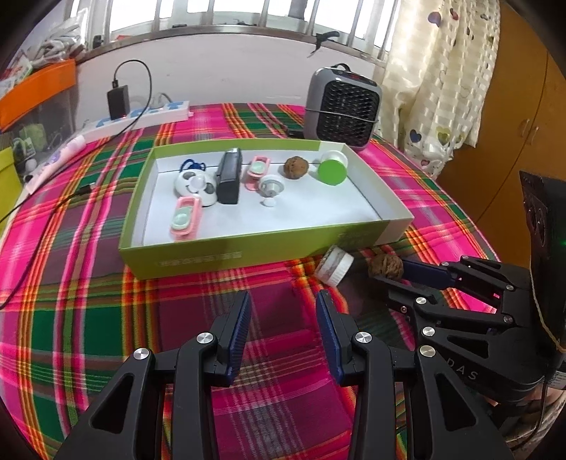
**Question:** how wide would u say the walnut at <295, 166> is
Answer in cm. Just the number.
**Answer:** 2.7

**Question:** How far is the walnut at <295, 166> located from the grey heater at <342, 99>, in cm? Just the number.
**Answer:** 14.3

